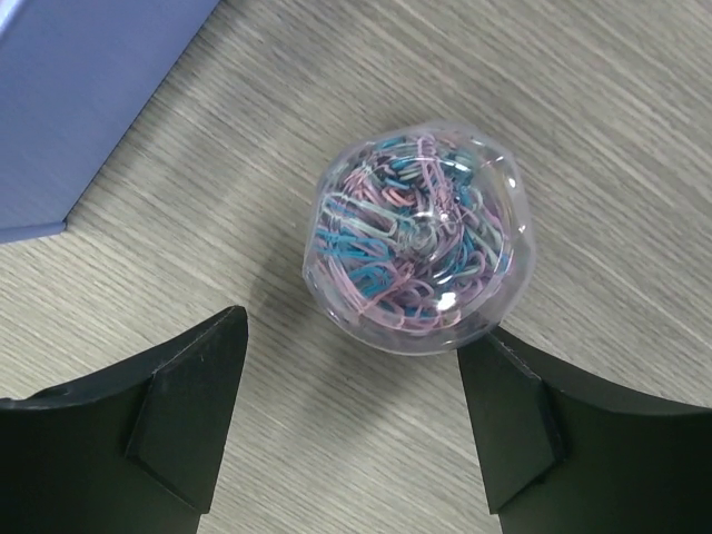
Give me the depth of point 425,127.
15.2 centimetres
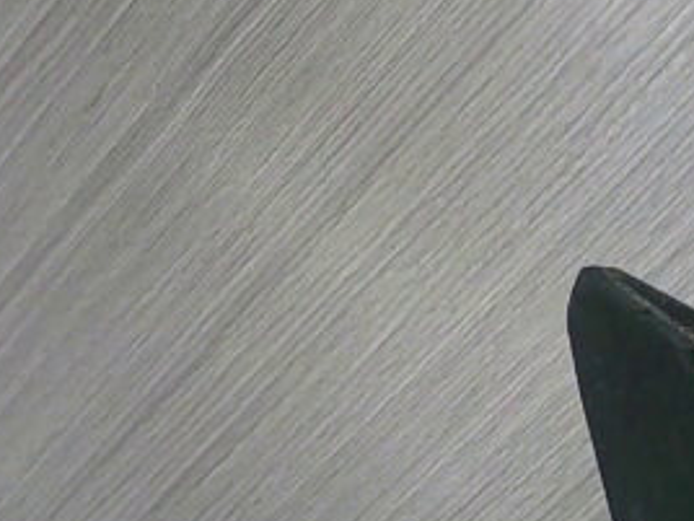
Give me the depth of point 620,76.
31.7 centimetres
